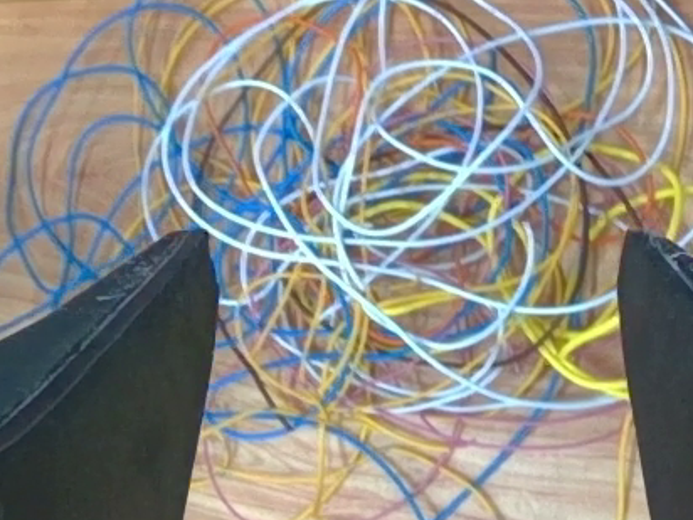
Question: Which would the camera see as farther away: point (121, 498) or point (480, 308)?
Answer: point (480, 308)

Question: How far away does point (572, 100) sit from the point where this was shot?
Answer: 37.1 centimeters

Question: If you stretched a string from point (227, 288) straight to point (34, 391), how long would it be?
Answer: 32.9 centimeters

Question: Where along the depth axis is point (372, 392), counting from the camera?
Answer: 39.2 centimeters

